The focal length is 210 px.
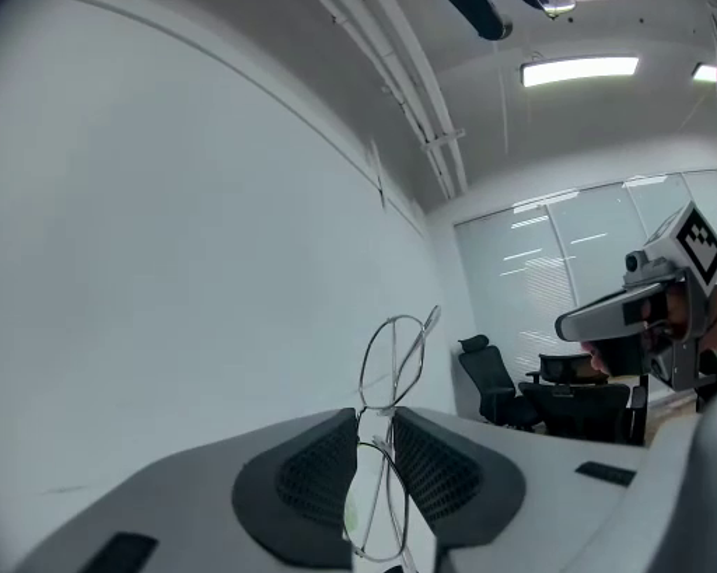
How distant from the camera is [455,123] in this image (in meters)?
2.194

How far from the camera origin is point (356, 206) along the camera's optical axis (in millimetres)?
943

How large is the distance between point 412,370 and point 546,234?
2070 millimetres

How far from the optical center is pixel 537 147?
1790mm

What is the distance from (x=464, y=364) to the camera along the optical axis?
66.07 inches

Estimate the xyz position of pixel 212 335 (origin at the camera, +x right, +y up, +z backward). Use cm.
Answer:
(-26.4, -8.3, -33.7)

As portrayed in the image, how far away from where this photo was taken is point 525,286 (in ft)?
5.853

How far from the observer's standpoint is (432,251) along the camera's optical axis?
86.40 inches

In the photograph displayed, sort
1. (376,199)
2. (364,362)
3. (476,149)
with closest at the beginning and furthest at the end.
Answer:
(364,362) < (376,199) < (476,149)

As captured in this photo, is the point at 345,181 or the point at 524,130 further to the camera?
the point at 524,130

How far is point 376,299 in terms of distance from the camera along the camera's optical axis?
2.917 ft

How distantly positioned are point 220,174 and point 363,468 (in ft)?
2.977

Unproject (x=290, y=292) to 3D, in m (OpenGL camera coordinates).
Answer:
(-0.169, -0.013, -0.519)

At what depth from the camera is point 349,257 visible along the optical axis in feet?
2.602

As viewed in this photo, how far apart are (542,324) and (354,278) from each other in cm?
206.7

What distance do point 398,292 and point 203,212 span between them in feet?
3.057

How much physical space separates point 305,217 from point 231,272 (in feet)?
1.017

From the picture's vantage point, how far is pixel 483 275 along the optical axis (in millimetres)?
2035

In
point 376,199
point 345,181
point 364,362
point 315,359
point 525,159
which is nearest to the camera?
point 315,359

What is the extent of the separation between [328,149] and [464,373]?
85.72 inches

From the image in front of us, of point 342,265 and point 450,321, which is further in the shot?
point 450,321

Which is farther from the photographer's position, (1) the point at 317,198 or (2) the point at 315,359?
(1) the point at 317,198

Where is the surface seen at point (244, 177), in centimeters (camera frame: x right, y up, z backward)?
(-28.1, 26.9, -46.6)
